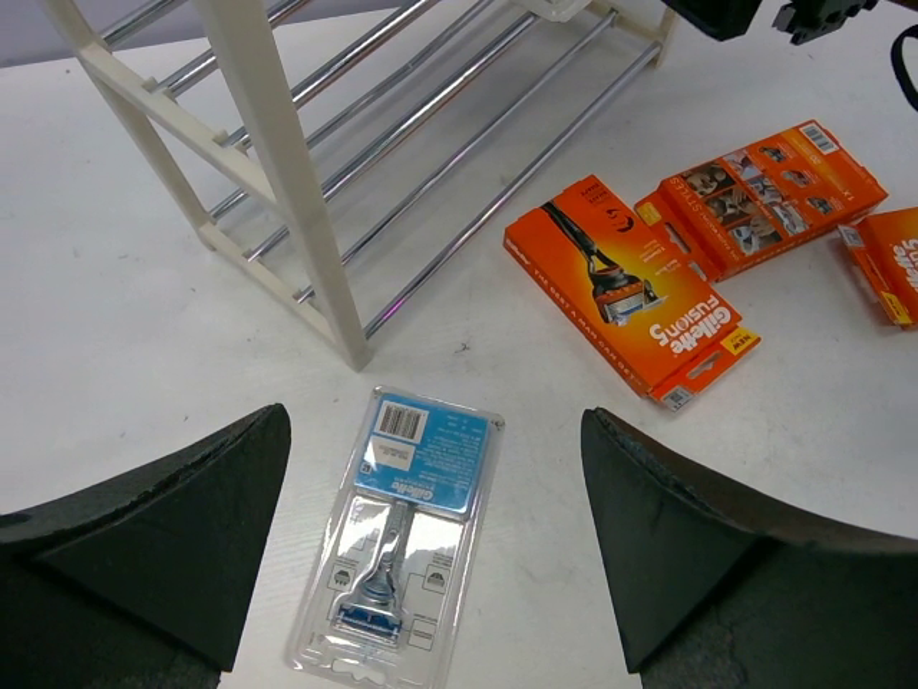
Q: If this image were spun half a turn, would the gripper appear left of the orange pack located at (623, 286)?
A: no
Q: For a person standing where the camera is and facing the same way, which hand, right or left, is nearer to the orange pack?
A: right
